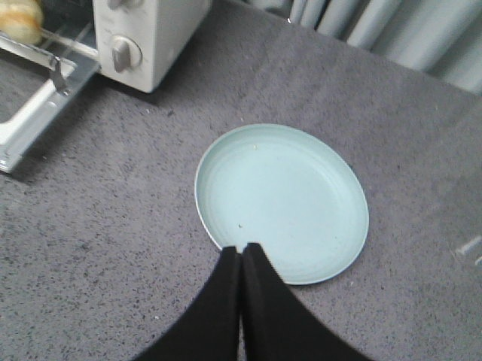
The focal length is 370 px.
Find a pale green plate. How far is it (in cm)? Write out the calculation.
Location: (273, 188)
Edges: (202, 158), (364, 243)
Size in the image = sqrt((364 - 202)^2 + (243 - 158)^2) = 183 px
Physical size ≈ 20.1 cm
Distance = focal length * physical size / size in the image = 370 * 20.1 / 183 = 40.6 cm
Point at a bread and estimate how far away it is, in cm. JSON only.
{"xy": [20, 15], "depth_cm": 35.4}
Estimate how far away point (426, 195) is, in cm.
50.3
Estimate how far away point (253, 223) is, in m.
0.410
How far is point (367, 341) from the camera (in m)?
0.374
